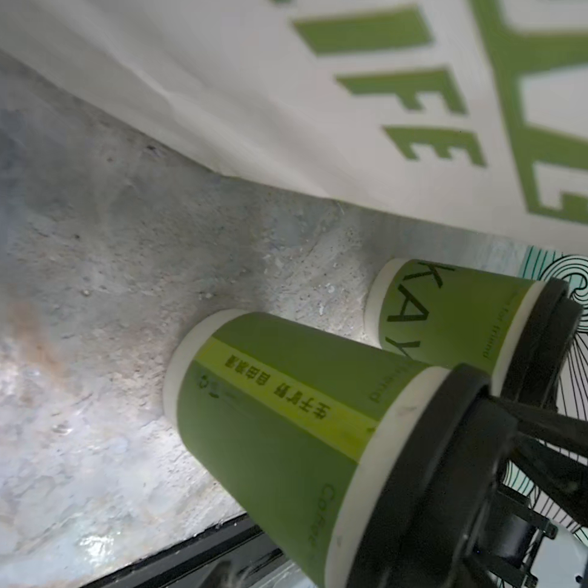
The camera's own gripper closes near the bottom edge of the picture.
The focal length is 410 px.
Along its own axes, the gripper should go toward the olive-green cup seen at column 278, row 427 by 2 centimeters left and 1 centimeter up.
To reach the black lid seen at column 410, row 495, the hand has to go right.
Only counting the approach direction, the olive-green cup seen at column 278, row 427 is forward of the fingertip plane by 4 centimeters.
